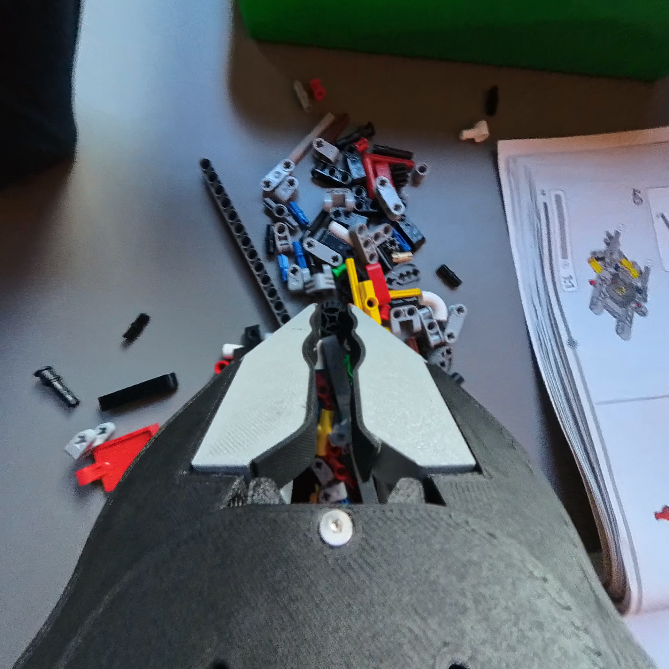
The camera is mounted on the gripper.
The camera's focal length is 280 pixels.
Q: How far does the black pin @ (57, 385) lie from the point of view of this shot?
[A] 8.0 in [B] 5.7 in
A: [B]
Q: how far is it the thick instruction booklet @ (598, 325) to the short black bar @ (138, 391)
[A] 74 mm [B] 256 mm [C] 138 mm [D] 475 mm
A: [B]
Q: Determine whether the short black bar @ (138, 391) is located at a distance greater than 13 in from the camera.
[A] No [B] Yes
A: [A]
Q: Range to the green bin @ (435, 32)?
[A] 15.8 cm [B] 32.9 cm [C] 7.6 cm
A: [A]
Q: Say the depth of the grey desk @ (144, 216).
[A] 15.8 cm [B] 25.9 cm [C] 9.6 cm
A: [A]
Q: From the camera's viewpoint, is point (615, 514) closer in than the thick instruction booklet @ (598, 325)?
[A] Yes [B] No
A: [A]
